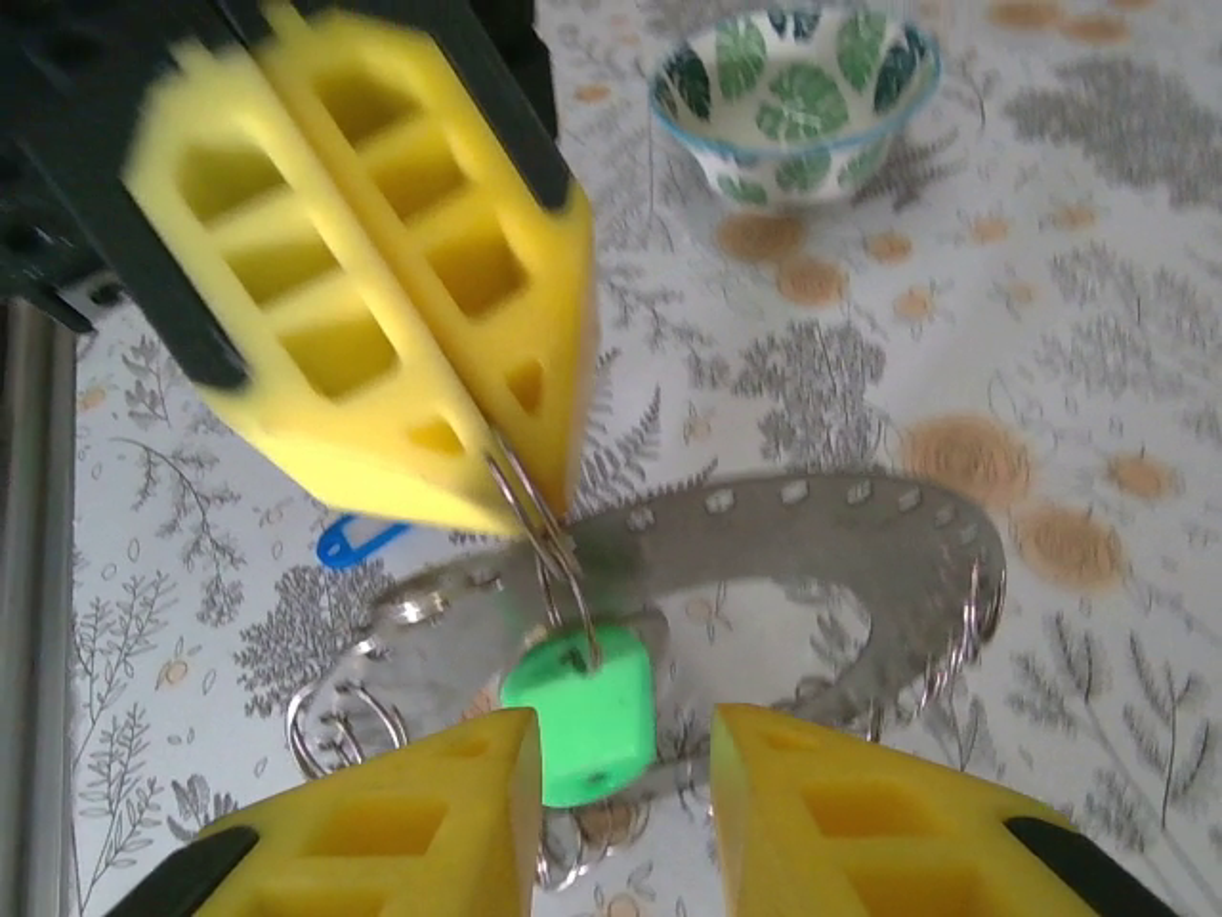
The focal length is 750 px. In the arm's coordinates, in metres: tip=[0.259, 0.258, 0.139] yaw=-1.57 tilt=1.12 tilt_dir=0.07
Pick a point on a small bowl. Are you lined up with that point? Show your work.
Small bowl: pixel (791, 104)
Going straight down, the gripper lands at: (692, 898)
Offset right in the image ≈ 0.078 m
Offset up in the image ≈ 0.336 m
Image right, in the arm's axes = (cos(yaw), sin(yaw)) = (cos(-1.57), sin(-1.57)) = (0.001, -1.000)
Image up, in the arm's axes = (-sin(yaw), cos(yaw)) = (1.000, 0.001)
Move = offset right × image right + offset up × image up = 0.078 × (0.001, -1.000) + 0.336 × (1.000, 0.001) = (0.336, -0.078) m
Goal = tip + move = (0.259, 0.258) + (0.336, -0.078) = (0.595, 0.180) m
Length of the move = √(0.336² + (-0.078)²) = 0.345 m
Lined up (within 0.02 m)? 0.345 ≥ 0.02, so no
